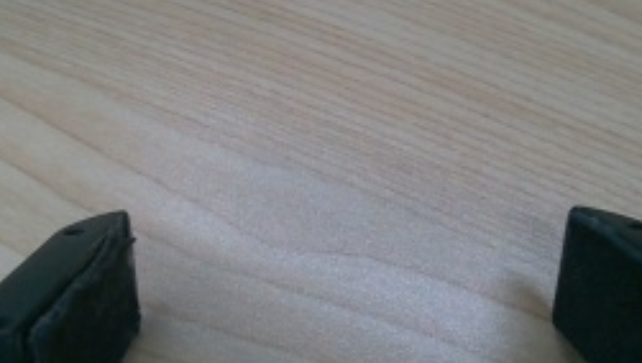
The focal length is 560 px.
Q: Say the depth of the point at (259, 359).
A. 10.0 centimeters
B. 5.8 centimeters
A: A
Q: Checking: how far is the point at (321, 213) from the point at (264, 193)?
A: 1.3 centimeters.
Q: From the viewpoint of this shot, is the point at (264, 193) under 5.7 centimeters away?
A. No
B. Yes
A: A
